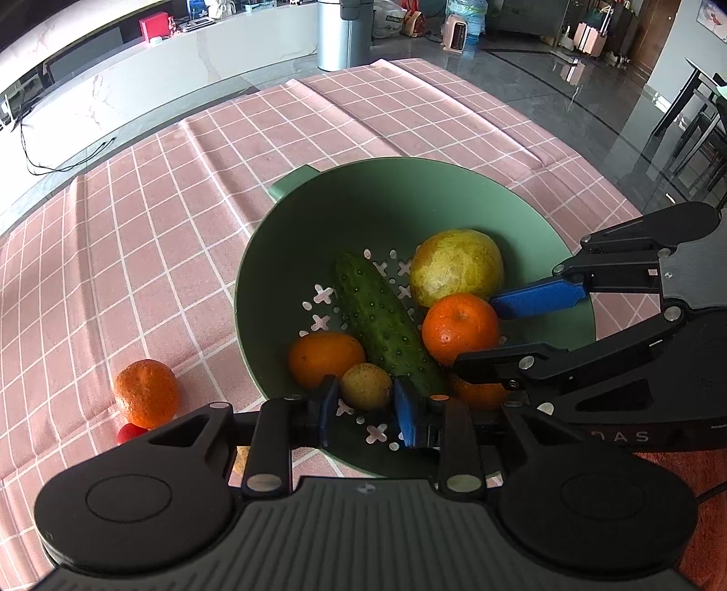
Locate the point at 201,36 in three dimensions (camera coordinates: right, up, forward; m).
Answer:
(-0.707, 1.153, 0.984)

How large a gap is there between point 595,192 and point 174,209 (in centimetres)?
49.4

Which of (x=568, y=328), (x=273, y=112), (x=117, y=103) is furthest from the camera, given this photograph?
(x=117, y=103)

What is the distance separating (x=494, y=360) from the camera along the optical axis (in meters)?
0.141

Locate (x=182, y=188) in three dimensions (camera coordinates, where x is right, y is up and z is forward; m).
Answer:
(-0.188, 0.119, 0.299)

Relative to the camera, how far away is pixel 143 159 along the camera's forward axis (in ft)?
1.068

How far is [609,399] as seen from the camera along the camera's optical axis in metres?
0.083

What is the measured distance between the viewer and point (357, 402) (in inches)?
5.73

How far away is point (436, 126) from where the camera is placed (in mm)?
377

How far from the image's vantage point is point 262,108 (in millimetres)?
379

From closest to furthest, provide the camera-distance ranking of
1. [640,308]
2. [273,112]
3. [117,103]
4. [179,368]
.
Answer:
1. [179,368]
2. [640,308]
3. [273,112]
4. [117,103]

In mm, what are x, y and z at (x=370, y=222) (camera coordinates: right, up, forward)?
(4, 59, 240)

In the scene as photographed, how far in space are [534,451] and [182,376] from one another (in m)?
0.221

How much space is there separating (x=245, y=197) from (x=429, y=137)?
22.3 centimetres

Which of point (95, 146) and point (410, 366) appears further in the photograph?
point (95, 146)

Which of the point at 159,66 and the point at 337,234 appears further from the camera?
the point at 159,66

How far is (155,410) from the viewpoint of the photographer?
16.8 centimetres

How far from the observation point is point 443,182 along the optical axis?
8.61 inches

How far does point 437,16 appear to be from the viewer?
5.676 feet

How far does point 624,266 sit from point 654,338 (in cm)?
5.1

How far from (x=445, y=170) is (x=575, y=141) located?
59.76 inches

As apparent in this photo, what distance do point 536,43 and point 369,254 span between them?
348.3 centimetres

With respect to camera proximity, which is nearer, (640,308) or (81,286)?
(81,286)
